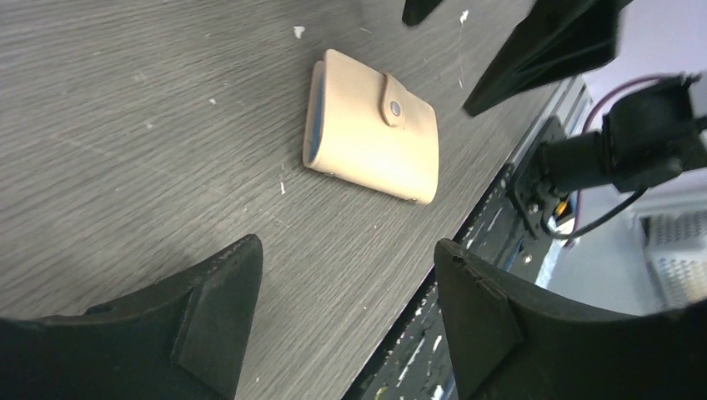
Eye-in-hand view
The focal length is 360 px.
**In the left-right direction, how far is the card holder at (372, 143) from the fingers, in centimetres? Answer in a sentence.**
I'd say 1.4 cm to the right.

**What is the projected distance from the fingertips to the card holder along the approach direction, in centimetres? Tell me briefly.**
Approx. 8.6 cm.

